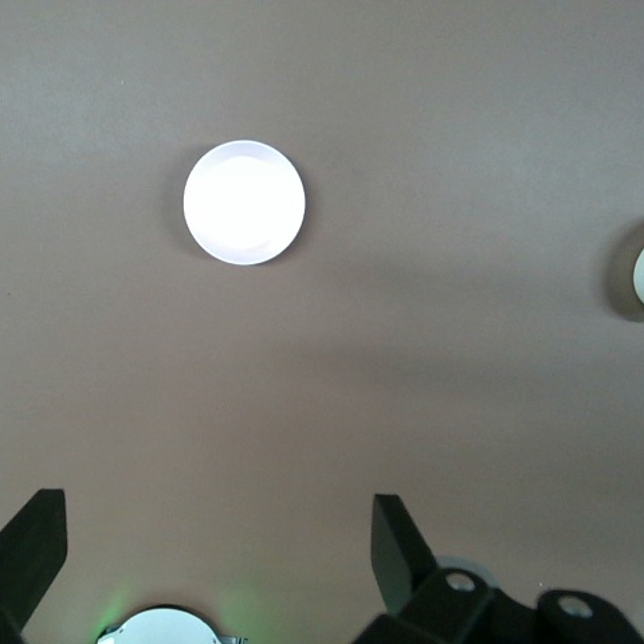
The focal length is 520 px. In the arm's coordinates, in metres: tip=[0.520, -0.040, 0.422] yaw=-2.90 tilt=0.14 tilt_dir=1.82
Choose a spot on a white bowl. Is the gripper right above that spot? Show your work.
White bowl: pixel (243, 197)
Where the gripper would land: (242, 297)
Error right in the image: about 0.005 m
Error up in the image: about 0.108 m
Image right, in the arm's axes = (cos(yaw), sin(yaw)) = (cos(-2.90), sin(-2.90)) = (-0.971, -0.239)
Image up, in the arm's axes = (-sin(yaw), cos(yaw)) = (0.239, -0.971)
Move = error right * image right + error up * image up = 0.005 * (-0.971, -0.239) + 0.108 * (0.239, -0.971) = (0.021, -0.106) m
New position = tip + move = (0.520, -0.040) + (0.021, -0.106) = (0.541, -0.146) m
Length of the move = sqrt(0.021^2 + (-0.106)^2) = 0.108 m
Lined up (within 0.02 m)? 0.108 >= 0.02, so no
